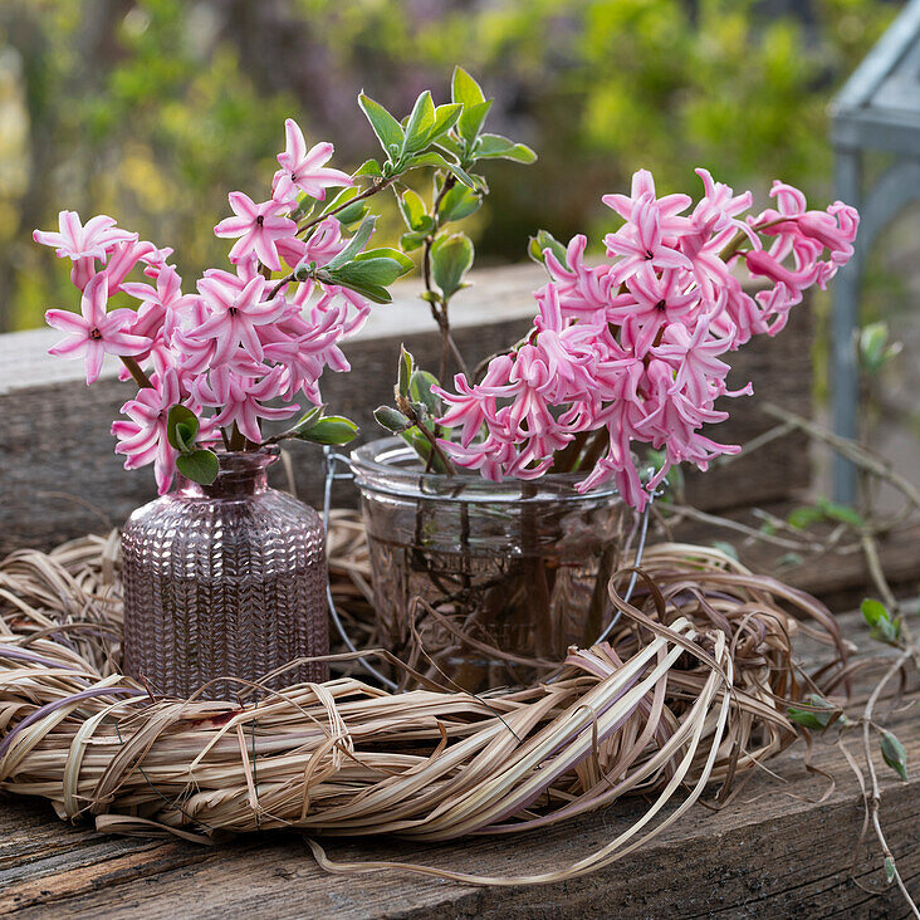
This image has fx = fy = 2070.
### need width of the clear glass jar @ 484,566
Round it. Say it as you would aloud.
nine centimetres

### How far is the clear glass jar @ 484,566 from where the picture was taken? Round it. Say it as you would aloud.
seventy centimetres

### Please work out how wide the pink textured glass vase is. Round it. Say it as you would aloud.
seven centimetres

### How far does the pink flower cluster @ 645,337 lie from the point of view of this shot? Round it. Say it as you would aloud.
sixty-four centimetres

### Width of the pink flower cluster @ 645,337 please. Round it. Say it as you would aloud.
eight centimetres

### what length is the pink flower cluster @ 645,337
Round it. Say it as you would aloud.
fourteen centimetres

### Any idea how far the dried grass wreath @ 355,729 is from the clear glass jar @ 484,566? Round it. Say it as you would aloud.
eight centimetres

